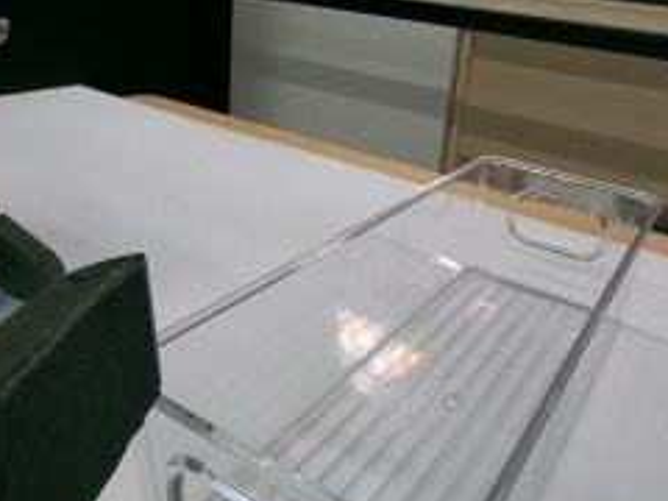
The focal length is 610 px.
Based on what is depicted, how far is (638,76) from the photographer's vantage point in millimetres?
1246

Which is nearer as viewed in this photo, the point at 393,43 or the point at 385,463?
the point at 385,463

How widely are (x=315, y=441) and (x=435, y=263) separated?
5.09 inches

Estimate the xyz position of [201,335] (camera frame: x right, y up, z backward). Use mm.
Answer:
(-38, -25, -180)

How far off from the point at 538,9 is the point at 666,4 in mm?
337

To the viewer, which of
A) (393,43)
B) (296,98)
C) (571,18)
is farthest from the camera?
(296,98)

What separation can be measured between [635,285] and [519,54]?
1.162 metres

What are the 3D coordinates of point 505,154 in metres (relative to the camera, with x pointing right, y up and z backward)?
(0.435, 0.243, -1.501)

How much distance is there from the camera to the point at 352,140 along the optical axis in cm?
172.4

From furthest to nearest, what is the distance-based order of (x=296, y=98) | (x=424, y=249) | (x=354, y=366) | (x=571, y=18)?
(x=296, y=98), (x=571, y=18), (x=424, y=249), (x=354, y=366)

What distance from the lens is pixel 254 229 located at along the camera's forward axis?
405 mm

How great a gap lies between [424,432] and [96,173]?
34.9 centimetres

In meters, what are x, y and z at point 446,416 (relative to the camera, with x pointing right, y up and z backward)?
(0.047, -0.068, -0.248)

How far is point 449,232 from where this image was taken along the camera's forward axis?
0.330 meters

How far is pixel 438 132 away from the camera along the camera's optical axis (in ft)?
5.145

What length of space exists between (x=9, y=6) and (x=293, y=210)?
1171mm

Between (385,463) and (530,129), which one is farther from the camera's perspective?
(530,129)

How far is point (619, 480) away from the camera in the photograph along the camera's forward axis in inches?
8.68

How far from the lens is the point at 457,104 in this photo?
151.6 centimetres

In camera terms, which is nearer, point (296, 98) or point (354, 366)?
point (354, 366)

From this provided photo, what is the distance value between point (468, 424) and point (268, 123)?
171.5cm

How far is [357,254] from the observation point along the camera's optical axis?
24.4 cm

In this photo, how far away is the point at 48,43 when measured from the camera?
1.385m
